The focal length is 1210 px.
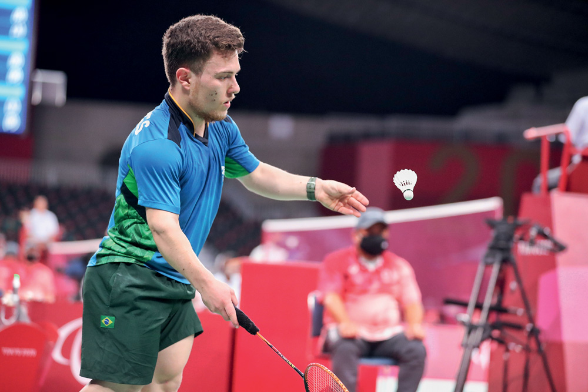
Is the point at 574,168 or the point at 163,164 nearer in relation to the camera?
the point at 163,164

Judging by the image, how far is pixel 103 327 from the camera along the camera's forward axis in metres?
3.67

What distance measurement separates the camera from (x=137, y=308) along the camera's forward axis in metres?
3.73

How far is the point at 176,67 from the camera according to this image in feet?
12.5

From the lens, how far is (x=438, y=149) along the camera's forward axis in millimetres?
26359

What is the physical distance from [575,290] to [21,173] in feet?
73.8

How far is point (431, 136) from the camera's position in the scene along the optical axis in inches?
1051

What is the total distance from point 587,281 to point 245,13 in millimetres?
20944

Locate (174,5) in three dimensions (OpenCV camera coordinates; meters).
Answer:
(-2.69, -4.30, 27.36)

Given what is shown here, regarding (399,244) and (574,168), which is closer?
(574,168)

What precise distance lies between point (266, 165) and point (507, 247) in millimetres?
3386

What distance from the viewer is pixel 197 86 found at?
12.4 feet

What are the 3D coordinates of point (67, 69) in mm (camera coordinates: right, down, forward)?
(-5557, -3114, 29687)

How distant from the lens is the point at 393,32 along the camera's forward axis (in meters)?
29.4

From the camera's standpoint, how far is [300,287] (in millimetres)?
6535

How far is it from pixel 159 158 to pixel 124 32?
25169 mm

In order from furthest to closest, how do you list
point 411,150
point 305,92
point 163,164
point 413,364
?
point 305,92 > point 411,150 > point 413,364 > point 163,164

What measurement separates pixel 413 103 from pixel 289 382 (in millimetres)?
24637

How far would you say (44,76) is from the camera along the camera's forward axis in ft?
97.7

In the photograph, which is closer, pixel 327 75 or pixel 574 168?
pixel 574 168

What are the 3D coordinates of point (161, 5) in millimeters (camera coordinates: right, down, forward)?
(-3032, -4356, 27687)

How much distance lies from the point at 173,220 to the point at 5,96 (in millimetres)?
13464

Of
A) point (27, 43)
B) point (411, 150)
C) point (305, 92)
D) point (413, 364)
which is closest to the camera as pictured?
point (413, 364)
